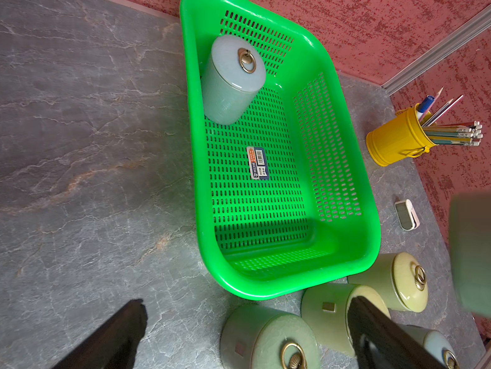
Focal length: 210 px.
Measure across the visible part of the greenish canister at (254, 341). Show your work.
Actual size ≈ 10.8 cm
Opposite edges: (220, 341), (316, 341)
Size in the image = 316 − 220 = 96 px
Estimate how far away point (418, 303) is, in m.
0.308
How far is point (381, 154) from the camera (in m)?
0.517
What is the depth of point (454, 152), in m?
0.605
